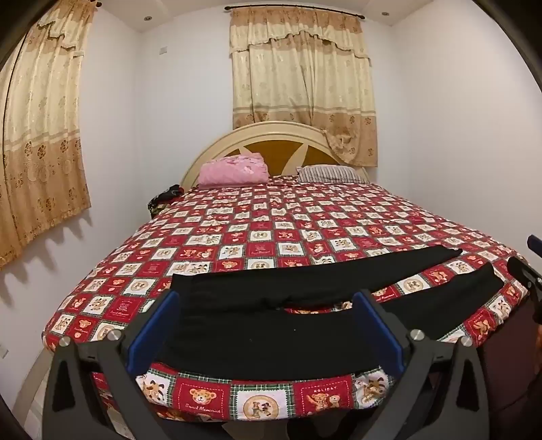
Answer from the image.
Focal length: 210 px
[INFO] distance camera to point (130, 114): 61.1 inches
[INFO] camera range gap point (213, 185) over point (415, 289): 47.7 inches
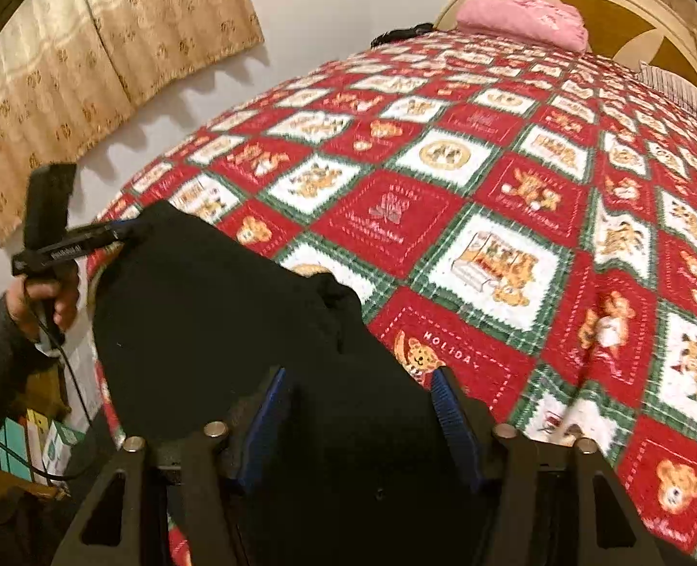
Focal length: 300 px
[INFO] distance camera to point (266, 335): 5.7 inches
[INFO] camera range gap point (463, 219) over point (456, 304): 1.5 inches
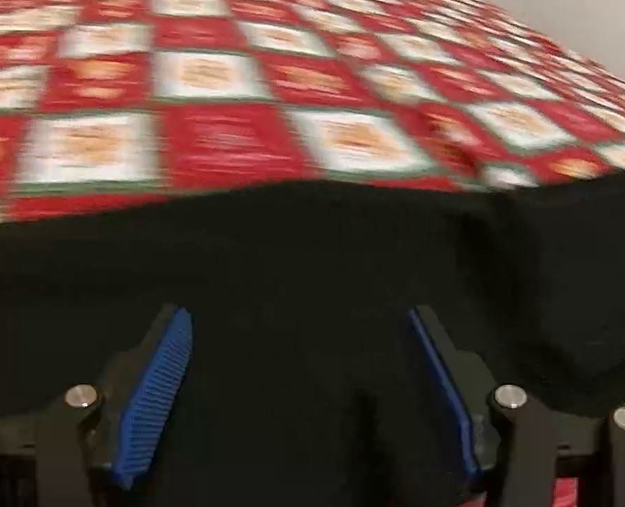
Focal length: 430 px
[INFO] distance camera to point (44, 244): 6.0 inches
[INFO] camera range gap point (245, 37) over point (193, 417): 9.7 inches
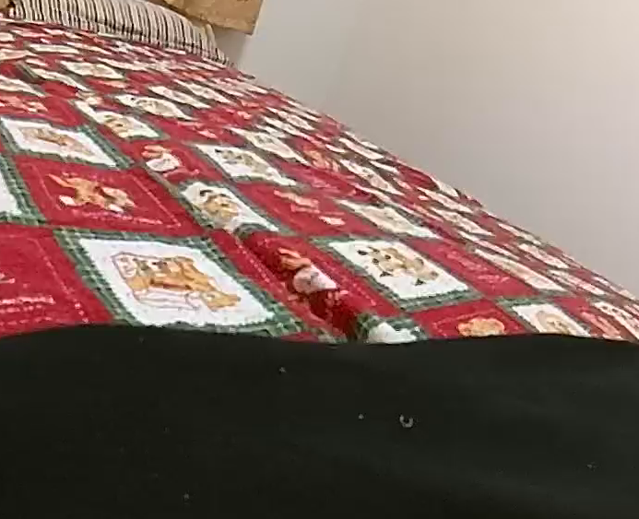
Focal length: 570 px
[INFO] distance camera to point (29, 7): 47.2 inches
